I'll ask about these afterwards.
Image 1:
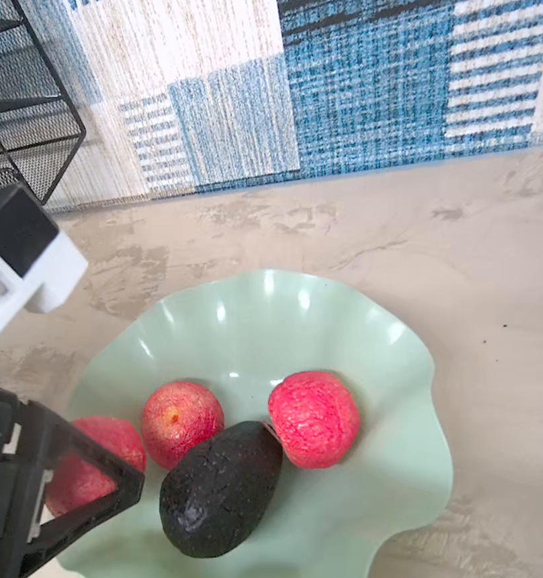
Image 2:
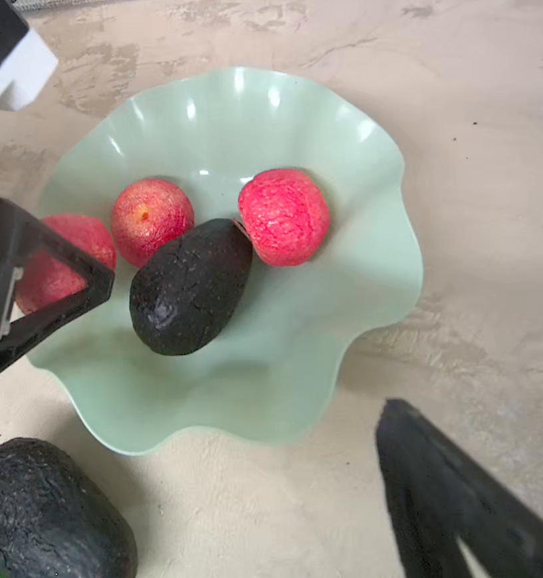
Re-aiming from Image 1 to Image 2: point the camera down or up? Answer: down
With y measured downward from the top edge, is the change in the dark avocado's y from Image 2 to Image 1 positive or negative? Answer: positive
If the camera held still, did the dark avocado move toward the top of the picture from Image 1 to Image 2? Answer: yes
